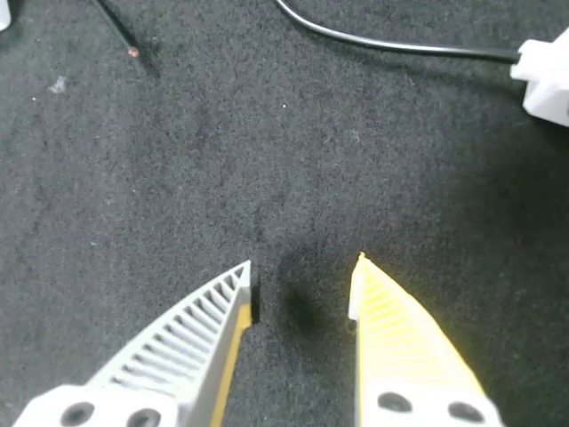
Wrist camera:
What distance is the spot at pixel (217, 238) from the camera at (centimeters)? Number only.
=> 14.5
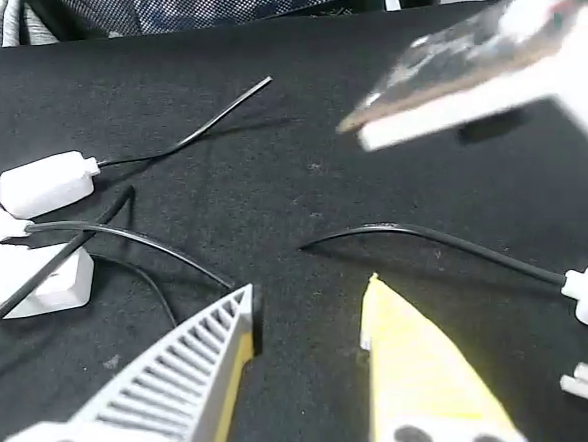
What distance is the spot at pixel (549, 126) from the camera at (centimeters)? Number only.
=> 28.2
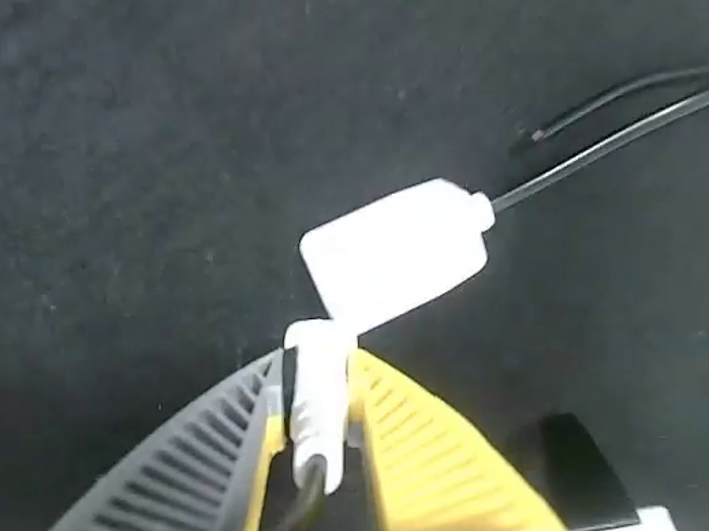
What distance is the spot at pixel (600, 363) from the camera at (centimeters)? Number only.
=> 24.5
